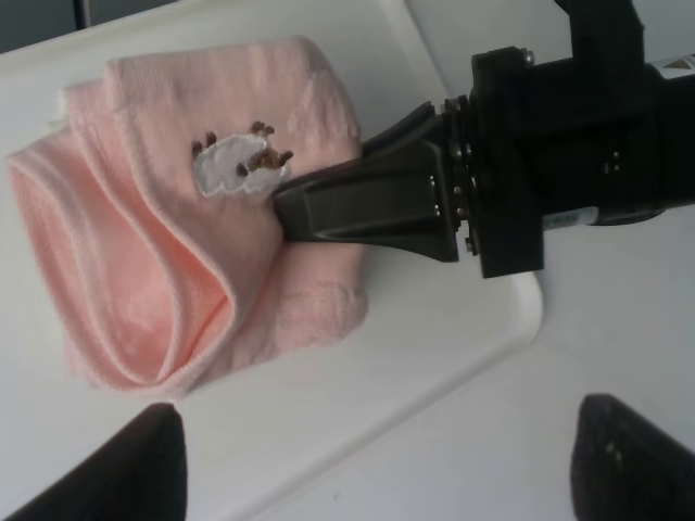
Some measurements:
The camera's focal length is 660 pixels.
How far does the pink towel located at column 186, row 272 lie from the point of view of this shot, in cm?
25.5 cm.
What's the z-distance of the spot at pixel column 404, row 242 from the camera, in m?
0.241 m.
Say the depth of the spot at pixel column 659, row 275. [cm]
45.0 cm.
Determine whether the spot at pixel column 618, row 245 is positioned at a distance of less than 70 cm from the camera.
Yes.
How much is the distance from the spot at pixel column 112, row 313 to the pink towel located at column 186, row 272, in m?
0.035 m.
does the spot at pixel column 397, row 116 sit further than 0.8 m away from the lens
No.
